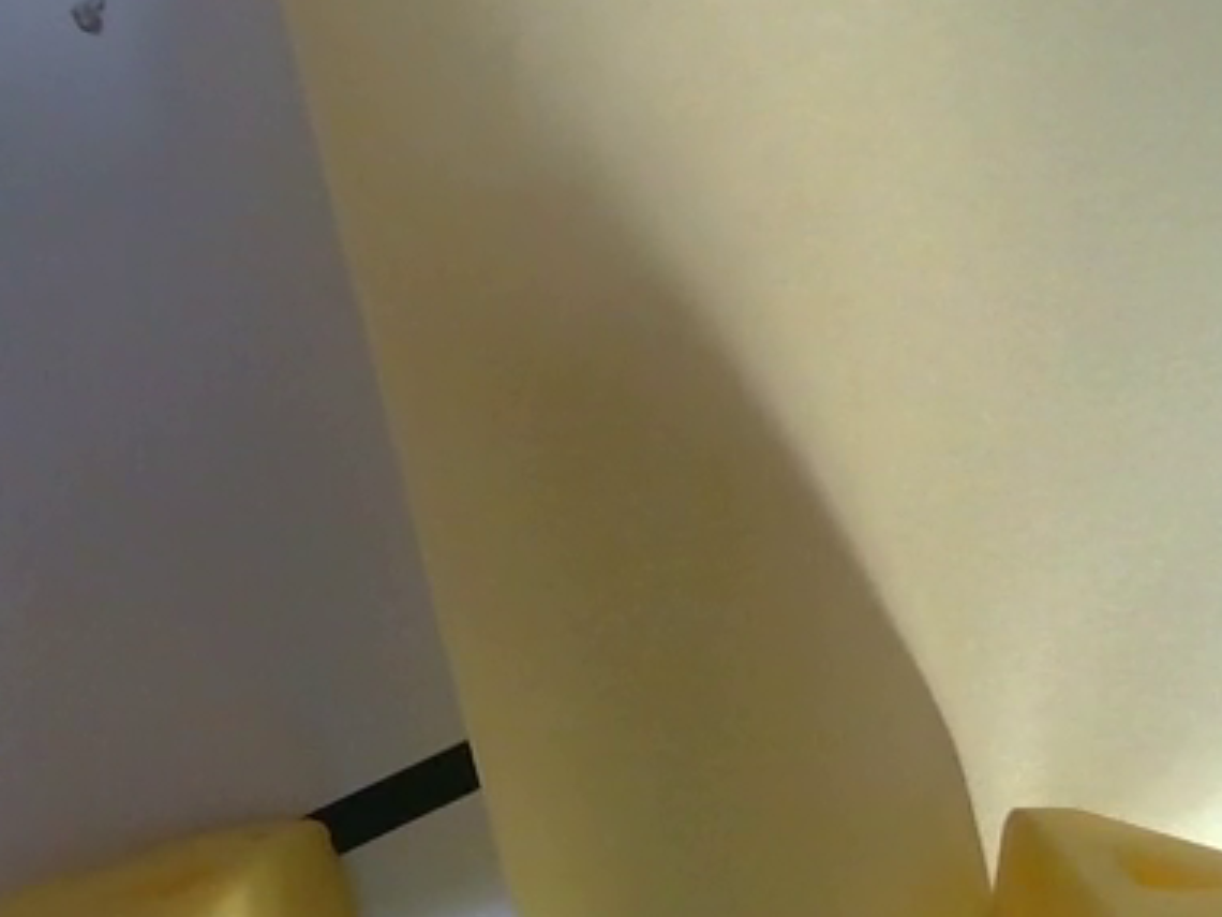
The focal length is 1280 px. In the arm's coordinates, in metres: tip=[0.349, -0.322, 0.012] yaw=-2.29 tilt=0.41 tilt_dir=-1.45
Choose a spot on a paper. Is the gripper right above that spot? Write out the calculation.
Paper: at (898, 204)
Going straight down, the gripper lands at: (652, 865)
Offset right in the picture ≈ 0.020 m
Offset up in the picture ≈ 0.048 m
Picture right, in the arm's axes = (cos(yaw), sin(yaw)) = (cos(-2.29), sin(-2.29)) = (-0.659, -0.752)
Picture up, in the arm's axes = (-sin(yaw), cos(yaw)) = (0.752, -0.659)
Move = offset right × picture right + offset up × picture up = 0.020 × (-0.659, -0.752) + 0.048 × (0.752, -0.659) = (0.023, -0.047) m
Goal = tip + move = (0.349, -0.322) + (0.023, -0.047) = (0.372, -0.369) m
Length of the move = √(0.023² + (-0.047)²) = 0.052 m
Lined up (within 0.02 m)? 0.052 ≥ 0.02, so no
